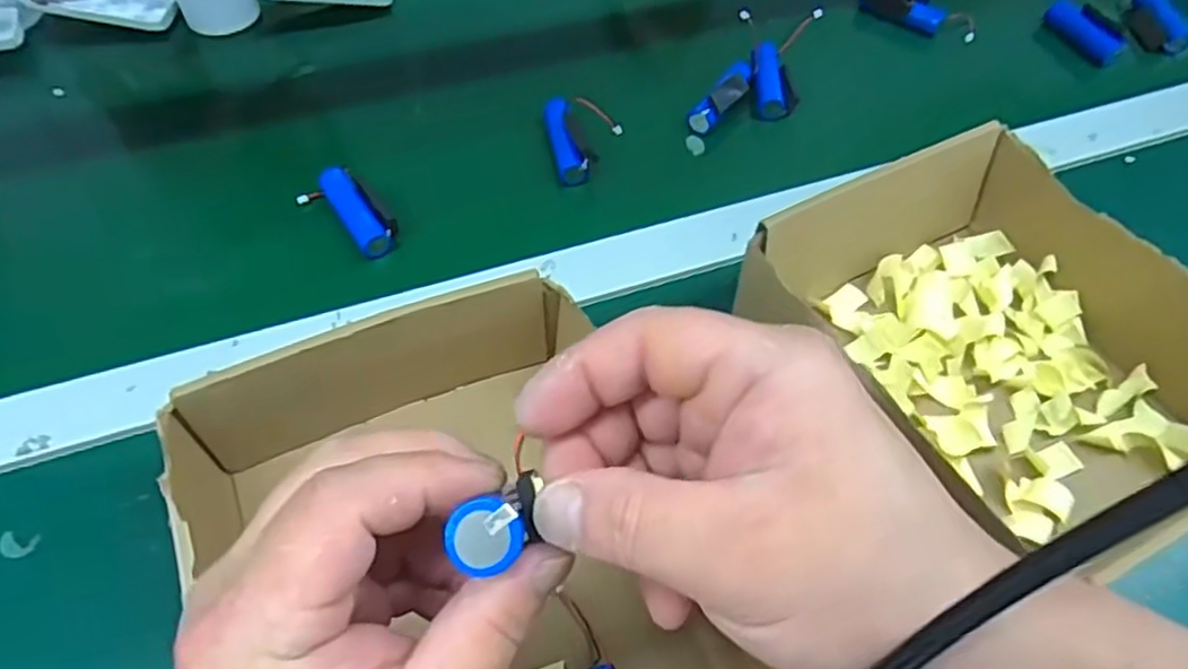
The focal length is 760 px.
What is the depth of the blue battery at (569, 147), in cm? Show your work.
Endpoints: (555, 97), (577, 186)
Actual span ≈ 5.9 cm
Apparent span = √((577 - 555)² + (186 - 97)²) = 92 px
Distance from the camera = focal length · actual span / apparent span = 760 · 5.9 / 92 = 48.7 cm
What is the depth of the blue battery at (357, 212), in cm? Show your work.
Endpoints: (329, 167), (387, 254)
Actual span ≈ 6.2 cm
Apparent span = √((387 - 329)² + (254 - 167)²) = 105 px
Distance from the camera = focal length · actual span / apparent span = 760 · 6.2 / 105 = 44.9 cm
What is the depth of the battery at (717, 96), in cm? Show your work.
Endpoints: (750, 66), (691, 131)
Actual span ≈ 6.1 cm
Apparent span = √((750 - 691)² + (131 - 66)²) = 88 px
Distance from the camera = focal length · actual span / apparent span = 760 · 6.1 / 88 = 52.7 cm
